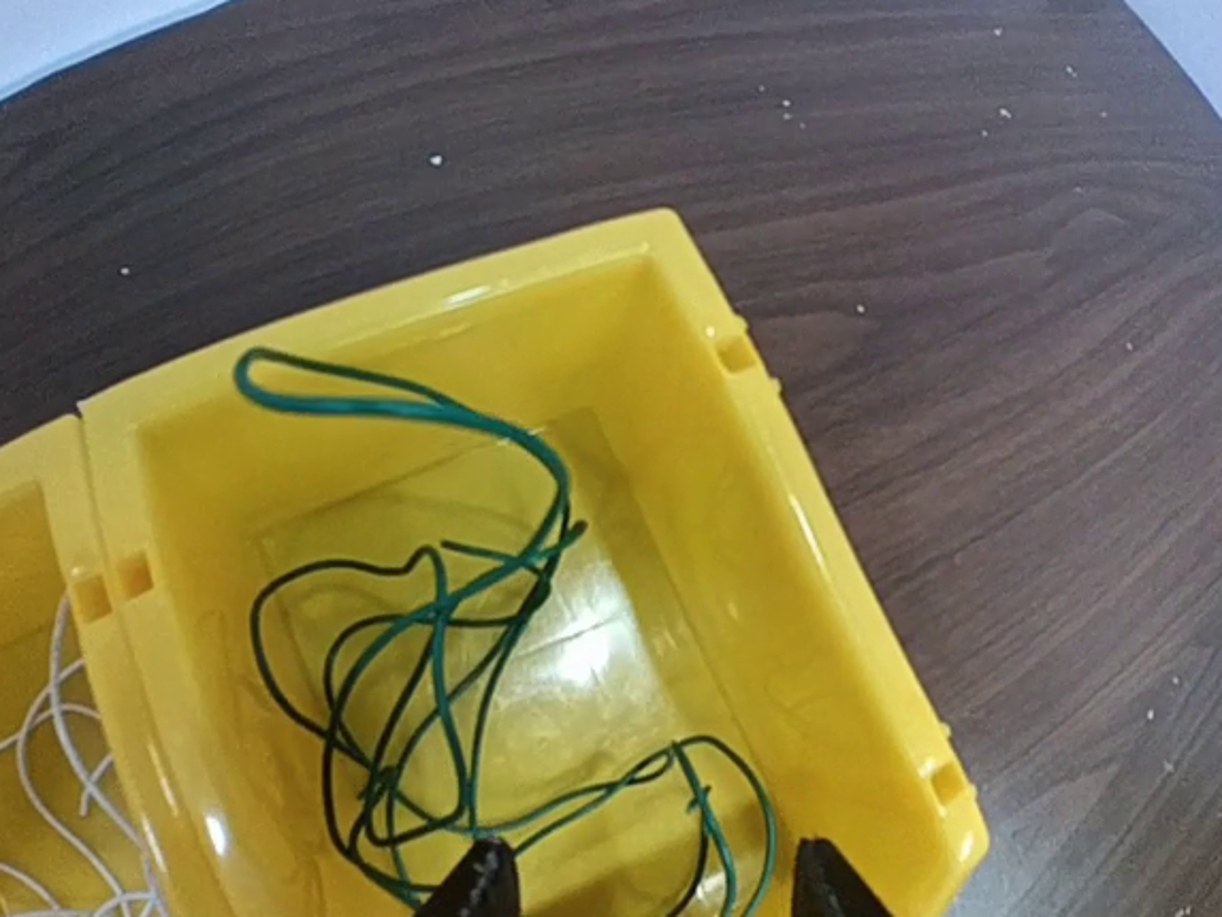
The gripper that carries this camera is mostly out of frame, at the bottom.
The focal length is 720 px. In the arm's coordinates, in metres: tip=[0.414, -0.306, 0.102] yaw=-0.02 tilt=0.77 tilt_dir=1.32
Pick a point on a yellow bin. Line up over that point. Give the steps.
Yellow bin: pixel (711, 608)
Going straight down, the gripper lands at: (583, 810)
Offset right in the image: about 0.027 m
Offset up in the image: about 0.051 m
Image right, in the arm's axes = (cos(yaw), sin(yaw)) = (cos(-0.02), sin(-0.02)) = (1.000, -0.020)
Image up, in the arm's axes = (-sin(yaw), cos(yaw)) = (0.020, 1.000)
Move = offset right * image right + offset up * image up = 0.027 * (1.000, -0.020) + 0.051 * (0.020, 1.000) = (0.028, 0.050) m
Goal = tip + move = (0.414, -0.306) + (0.028, 0.050) = (0.442, -0.256) m
Length of the move = sqrt(0.028^2 + 0.050^2) = 0.057 m
Lined up to begin with (within 0.02 m)? 0.057 >= 0.02, so no
